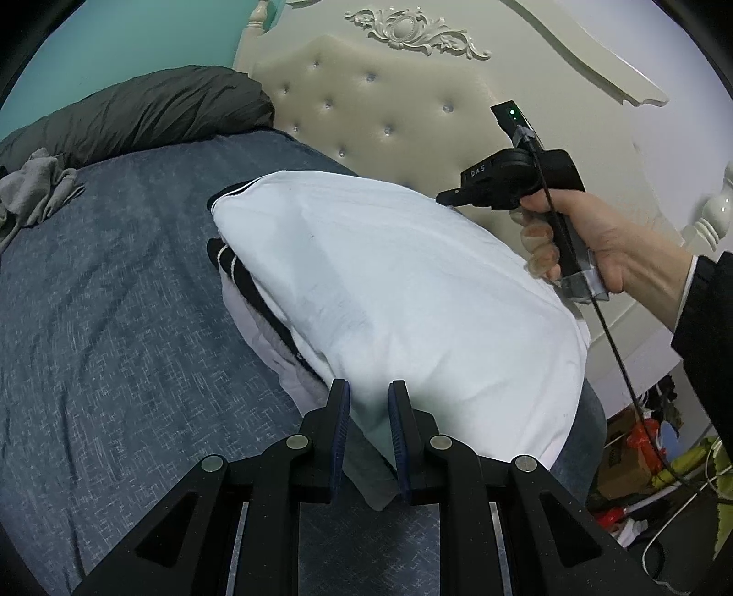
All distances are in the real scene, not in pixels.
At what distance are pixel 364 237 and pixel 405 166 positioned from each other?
41.0 cm

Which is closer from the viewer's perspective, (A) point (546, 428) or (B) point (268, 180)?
(A) point (546, 428)

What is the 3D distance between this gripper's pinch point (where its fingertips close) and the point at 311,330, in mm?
45

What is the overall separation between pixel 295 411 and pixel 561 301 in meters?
0.244

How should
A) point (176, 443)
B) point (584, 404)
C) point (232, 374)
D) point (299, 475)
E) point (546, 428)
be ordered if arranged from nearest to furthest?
point (299, 475) → point (546, 428) → point (176, 443) → point (232, 374) → point (584, 404)

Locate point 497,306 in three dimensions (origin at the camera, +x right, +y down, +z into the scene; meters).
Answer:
(0.078, -0.001, 0.162)

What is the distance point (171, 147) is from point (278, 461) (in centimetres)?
78.4

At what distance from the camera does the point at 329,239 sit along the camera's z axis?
7.29 inches

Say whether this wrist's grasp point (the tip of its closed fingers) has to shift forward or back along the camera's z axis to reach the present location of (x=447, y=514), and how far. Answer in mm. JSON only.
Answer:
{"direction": "back", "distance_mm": 81}

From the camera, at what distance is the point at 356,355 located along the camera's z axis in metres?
0.133

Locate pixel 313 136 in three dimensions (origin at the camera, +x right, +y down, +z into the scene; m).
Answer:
(-0.150, -0.444, 0.616)

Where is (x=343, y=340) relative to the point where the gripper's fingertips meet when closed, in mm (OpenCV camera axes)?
(-14, -19, 9)

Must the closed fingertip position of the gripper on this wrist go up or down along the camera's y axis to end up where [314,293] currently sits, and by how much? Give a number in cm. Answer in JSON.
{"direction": "up", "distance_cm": 4.4}

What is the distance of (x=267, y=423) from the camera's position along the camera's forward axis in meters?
0.218

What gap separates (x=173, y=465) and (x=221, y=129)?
0.765 meters

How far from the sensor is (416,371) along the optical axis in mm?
127

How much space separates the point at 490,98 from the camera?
35.0 cm

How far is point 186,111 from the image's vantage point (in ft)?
1.479

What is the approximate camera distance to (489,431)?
0.110 meters

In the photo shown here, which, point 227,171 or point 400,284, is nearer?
point 400,284

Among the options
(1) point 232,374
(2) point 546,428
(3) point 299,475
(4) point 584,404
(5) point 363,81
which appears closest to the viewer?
(3) point 299,475

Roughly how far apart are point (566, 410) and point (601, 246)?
0.362ft

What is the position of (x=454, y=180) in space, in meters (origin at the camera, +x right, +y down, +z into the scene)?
(0.154, -0.236, 0.465)

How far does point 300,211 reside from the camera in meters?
0.208

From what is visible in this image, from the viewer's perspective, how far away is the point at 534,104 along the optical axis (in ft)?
1.025

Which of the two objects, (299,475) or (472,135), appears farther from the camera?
(472,135)

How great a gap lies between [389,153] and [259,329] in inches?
18.06
